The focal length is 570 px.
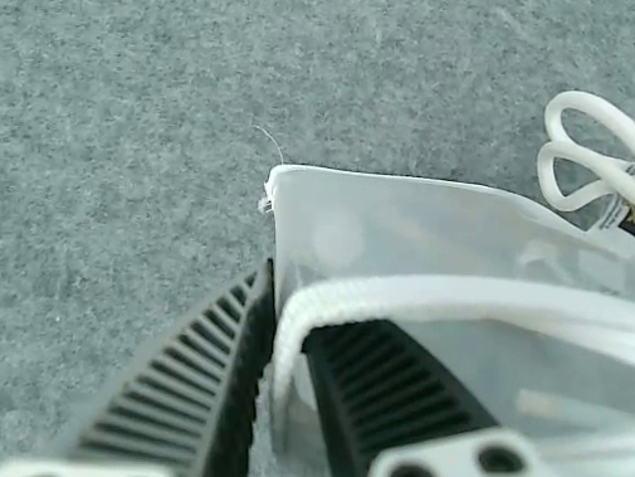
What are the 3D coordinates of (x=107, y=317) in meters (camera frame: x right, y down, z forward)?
(-0.114, 0.043, 0.315)

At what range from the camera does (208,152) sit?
34.7 cm

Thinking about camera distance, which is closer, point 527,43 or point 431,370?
point 431,370

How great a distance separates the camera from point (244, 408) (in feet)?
0.356

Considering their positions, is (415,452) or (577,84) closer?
(415,452)

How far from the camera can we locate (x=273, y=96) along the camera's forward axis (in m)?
0.363

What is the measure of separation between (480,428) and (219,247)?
259mm

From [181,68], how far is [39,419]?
219mm

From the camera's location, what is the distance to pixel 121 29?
37.2 cm

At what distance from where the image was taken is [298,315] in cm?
11.0

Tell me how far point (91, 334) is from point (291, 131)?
6.44 inches

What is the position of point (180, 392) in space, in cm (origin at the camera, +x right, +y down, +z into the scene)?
(-2.2, 2.5, 9.5)

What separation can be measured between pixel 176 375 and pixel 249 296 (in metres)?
0.027

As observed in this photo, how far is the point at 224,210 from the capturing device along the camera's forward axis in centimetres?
33.6

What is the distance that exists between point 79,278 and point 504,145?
0.269 metres

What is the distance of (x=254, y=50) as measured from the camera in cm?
37.3

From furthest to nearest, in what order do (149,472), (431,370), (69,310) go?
(69,310), (431,370), (149,472)

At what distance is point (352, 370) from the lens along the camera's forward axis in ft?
0.335

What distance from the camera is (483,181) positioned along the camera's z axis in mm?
353

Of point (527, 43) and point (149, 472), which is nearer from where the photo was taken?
point (149, 472)

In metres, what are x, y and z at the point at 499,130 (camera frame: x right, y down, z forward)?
(0.119, -0.071, 0.365)

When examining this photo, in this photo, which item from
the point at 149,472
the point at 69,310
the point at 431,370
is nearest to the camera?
the point at 149,472
